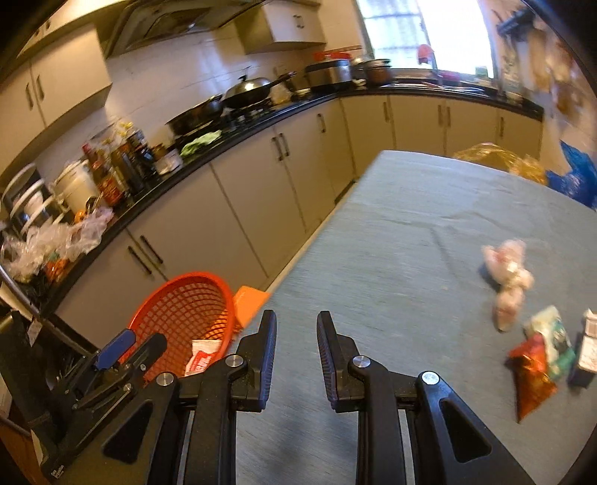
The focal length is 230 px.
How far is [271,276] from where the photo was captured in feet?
4.064

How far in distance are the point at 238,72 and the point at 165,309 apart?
1658 millimetres

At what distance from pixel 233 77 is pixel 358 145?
3.462 ft

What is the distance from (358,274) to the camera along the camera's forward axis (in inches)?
10.04

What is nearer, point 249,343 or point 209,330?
point 249,343

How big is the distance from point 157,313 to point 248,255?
738 mm

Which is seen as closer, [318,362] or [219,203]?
[318,362]

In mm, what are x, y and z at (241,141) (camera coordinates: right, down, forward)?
(-219, -480, 847)

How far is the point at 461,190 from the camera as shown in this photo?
1.017 ft

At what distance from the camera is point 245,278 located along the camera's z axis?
1083 mm

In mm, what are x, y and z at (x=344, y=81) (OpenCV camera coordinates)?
(360, -1246, 1241)

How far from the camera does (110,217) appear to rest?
1.813 feet

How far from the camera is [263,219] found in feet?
3.547

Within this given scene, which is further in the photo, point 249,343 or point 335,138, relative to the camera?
point 335,138

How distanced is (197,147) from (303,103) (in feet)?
2.252

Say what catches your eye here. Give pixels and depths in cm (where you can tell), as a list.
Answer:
- red-orange snack packet [532, 377]
- grey table [410, 231]: 27.9 cm
- dark little box [586, 354]

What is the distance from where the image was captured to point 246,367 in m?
0.076

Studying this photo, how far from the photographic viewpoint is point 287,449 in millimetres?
141
